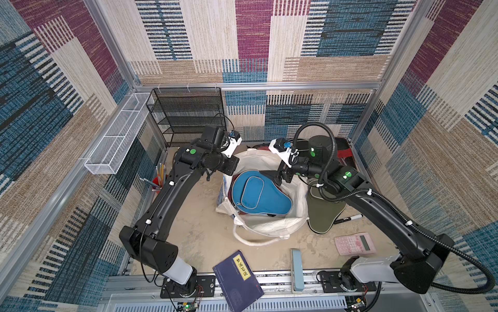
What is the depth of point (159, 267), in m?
0.425
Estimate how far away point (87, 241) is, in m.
0.680
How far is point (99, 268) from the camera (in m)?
0.733
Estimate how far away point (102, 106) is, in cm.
76.0
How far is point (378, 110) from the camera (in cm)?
102.1
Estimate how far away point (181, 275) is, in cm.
63.5
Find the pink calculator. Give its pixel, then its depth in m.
(357, 244), 0.830 m
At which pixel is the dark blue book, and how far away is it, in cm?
(235, 277), 76.3 cm
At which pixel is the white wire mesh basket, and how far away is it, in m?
(107, 157), 0.714 m
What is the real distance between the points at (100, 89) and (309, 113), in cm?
97.9
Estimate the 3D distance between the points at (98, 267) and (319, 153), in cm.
87.5
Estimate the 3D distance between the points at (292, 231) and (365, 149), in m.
0.768
